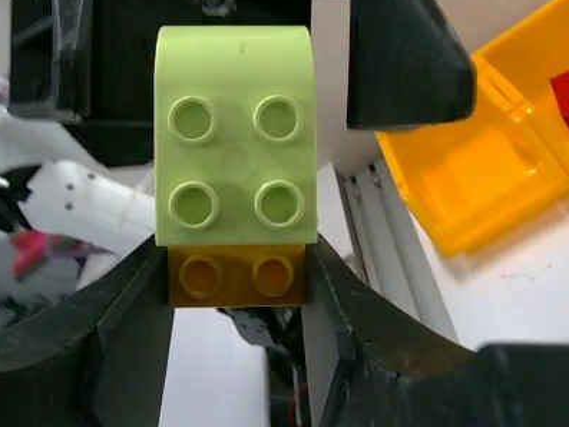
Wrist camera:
The camera sees the surface at (439, 138) at a depth of 616mm.
The camera sees the surface at (116, 136) at a depth of 313mm.
The camera sees the surface at (188, 241) at a depth of 114mm.
The camera sees the surface at (138, 337) at a depth of 102mm.
The camera sees the surface at (7, 290) at a depth of 2596mm.
The camera sees the surface at (103, 138) at a depth of 316mm.
Along the camera's viewing axis, the surface at (22, 338) is 78mm out.
In the real scene, the surface at (7, 290) and the surface at (22, 338) are separated by 2835mm, point to point.
